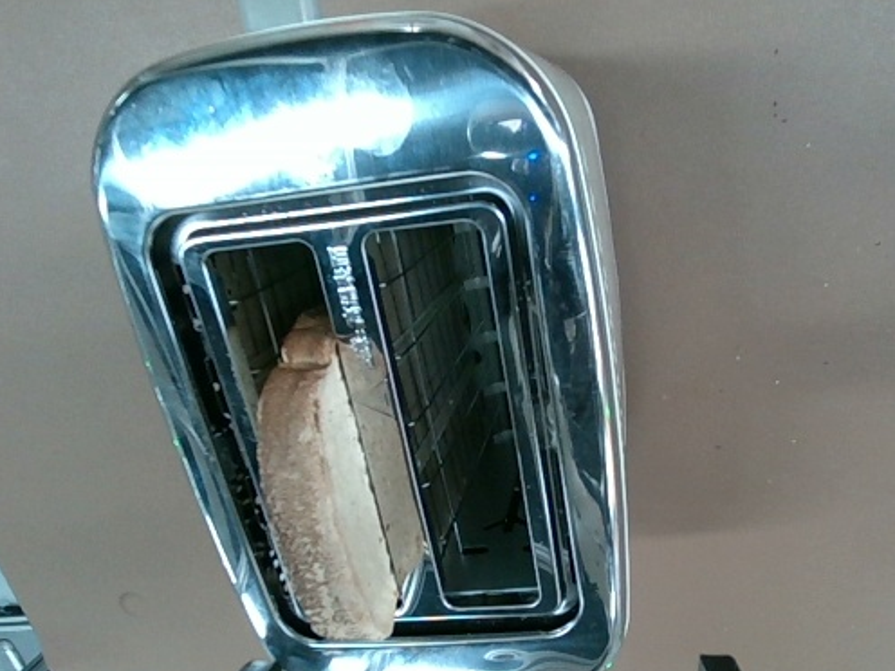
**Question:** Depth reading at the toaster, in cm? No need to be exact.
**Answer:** 20 centimetres.

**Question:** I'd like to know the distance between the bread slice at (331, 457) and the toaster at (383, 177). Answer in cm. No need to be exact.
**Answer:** 8 centimetres.

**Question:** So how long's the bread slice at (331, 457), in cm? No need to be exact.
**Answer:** 11 centimetres.

